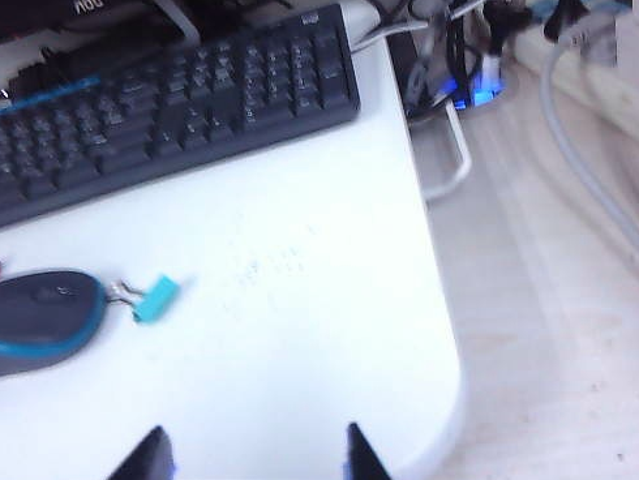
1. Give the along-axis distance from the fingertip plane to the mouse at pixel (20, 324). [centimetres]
around 16.4 centimetres
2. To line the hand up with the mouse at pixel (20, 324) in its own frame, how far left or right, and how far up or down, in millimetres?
left by 148 millimetres; down by 133 millimetres
